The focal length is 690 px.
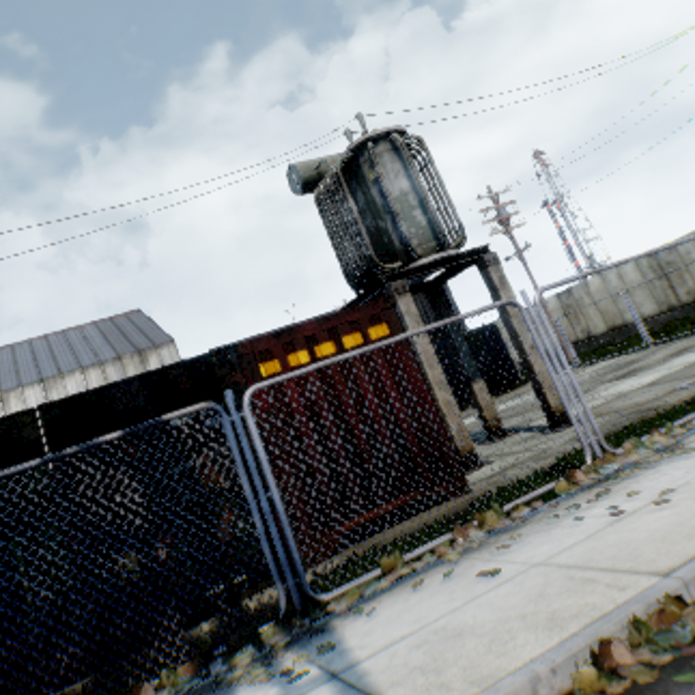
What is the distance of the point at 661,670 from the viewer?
13.8 ft

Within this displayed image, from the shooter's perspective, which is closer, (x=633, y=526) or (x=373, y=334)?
(x=633, y=526)

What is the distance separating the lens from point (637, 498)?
22.6ft

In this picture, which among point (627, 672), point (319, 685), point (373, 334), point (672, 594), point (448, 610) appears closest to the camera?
point (627, 672)

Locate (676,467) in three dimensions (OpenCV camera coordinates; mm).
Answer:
(3231, 1097, 7458)

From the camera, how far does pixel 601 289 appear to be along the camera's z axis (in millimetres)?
37415

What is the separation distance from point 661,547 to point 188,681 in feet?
12.6

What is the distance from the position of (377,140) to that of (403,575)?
8.65m

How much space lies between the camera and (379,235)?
45.6ft

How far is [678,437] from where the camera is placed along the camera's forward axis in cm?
843

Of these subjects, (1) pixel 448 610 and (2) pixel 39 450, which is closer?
(1) pixel 448 610

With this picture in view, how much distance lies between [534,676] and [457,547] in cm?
299

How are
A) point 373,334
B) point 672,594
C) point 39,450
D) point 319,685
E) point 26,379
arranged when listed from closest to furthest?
point 672,594
point 319,685
point 39,450
point 373,334
point 26,379

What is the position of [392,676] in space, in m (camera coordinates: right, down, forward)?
(0.26, 2.03, 4.90)

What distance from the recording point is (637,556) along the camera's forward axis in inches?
213

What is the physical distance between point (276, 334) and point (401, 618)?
15.5 feet

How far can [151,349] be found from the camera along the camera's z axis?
53.1 meters

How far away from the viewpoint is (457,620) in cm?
548

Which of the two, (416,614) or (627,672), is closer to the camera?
(627,672)

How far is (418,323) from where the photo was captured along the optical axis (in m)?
12.7

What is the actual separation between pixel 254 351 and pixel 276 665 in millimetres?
4501

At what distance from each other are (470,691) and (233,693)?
2.23 metres

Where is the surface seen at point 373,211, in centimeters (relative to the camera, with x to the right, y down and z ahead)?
(49, -284, 1383)
